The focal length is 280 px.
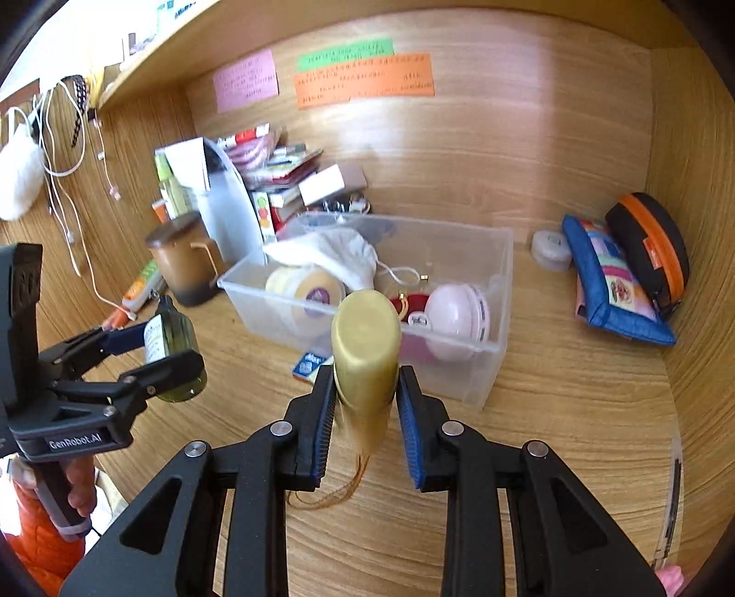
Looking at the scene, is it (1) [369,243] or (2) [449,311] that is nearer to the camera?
(2) [449,311]

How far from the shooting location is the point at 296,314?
0.226 m

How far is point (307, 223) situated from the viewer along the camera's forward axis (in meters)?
0.364

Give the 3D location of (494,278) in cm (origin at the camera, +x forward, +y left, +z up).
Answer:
(28.8, -14.5, 3.0)

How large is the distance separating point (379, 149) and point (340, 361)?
0.368 metres

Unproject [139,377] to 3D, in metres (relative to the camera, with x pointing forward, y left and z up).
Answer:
(0.111, 0.116, -0.038)

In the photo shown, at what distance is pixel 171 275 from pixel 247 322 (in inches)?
6.01

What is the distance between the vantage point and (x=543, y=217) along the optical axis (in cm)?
33.4

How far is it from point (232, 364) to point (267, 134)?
327 millimetres

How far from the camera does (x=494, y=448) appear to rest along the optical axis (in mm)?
73

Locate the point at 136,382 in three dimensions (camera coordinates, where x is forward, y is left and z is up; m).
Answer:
(0.107, 0.116, -0.039)

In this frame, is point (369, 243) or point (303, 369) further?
point (369, 243)

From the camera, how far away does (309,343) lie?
254 mm

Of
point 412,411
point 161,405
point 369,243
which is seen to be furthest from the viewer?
point 369,243

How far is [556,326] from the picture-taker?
25.1 cm

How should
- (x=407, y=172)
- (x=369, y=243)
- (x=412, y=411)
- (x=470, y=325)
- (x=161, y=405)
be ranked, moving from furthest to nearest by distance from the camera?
(x=407, y=172)
(x=369, y=243)
(x=161, y=405)
(x=470, y=325)
(x=412, y=411)

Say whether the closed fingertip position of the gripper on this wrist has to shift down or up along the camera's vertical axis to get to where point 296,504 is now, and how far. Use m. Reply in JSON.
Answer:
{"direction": "down", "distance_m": 0.104}

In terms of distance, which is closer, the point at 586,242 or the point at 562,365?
the point at 562,365

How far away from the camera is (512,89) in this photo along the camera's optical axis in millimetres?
240

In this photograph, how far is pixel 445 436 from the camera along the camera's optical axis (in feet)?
0.243

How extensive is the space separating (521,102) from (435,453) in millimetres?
390

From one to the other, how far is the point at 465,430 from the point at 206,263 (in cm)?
37.0

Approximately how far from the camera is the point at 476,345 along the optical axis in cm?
15.8

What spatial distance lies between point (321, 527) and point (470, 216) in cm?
41.1

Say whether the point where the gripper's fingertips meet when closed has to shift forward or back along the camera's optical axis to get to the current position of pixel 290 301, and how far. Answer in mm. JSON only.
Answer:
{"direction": "forward", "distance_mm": 87}

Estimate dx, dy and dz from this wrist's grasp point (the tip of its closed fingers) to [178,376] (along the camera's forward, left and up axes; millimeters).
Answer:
(4, 106, -4)

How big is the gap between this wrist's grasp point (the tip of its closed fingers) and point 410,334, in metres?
0.060
